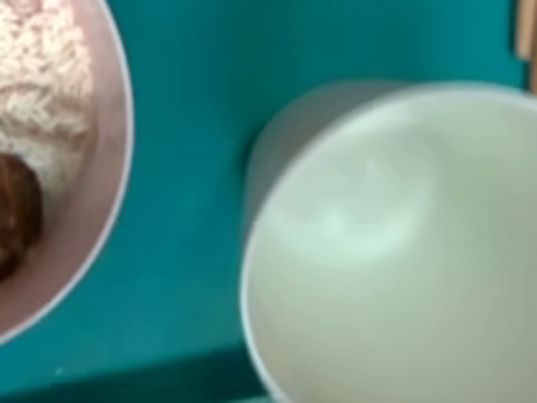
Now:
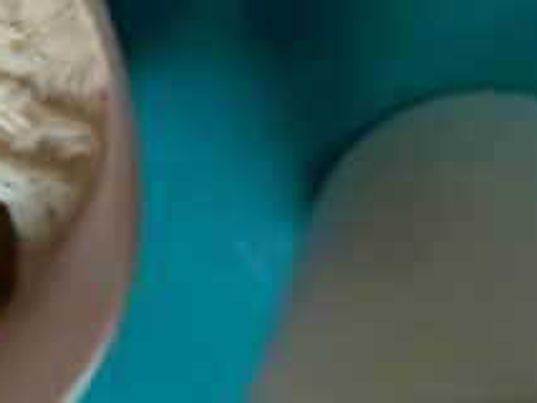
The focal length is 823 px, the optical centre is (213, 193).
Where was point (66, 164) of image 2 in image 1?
[73, 140]
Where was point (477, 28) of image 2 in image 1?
[305, 41]
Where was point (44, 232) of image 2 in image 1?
[59, 188]
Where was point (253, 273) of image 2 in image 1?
[191, 212]
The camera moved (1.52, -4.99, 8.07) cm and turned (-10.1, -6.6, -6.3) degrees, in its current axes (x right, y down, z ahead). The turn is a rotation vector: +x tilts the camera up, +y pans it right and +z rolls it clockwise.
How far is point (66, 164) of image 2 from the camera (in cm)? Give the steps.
Match in image 1: (73, 140)
Lens distortion: small
Without the rotation = (73, 140) rotated by (10.1, 6.6, 6.3) degrees = (181, -17)
Disparity in y = -17 - 164 = -181 px
Pixels from centre = -17 - 193 = -210 px
Depth = (focal length * move down - pixels from centre * move ahead) / disparity = (823 * (-4.99) - (-210) * 8.07) / (-181) = (-4106.77 - (-1694.7)) / (-181) = -2412.07 / (-181) = 13.3 cm
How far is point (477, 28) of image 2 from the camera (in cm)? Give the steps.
Match in image 1: (305, 41)
Lens distortion: small
Without the rotation = (305, 41) rotated by (10.1, 6.6, 6.3) degrees = (436, -103)
Disparity in y = -103 - 28 = -131 px
Pixels from centre = -103 - 193 = -296 px
Depth = (focal length * move down - pixels from centre * move ahead) / disparity = (823 * (-4.99) - (-296) * 8.07) / (-131) = (-4106.77 - (-2388.72)) / (-131) = -1718.05 / (-131) = 13.1 cm
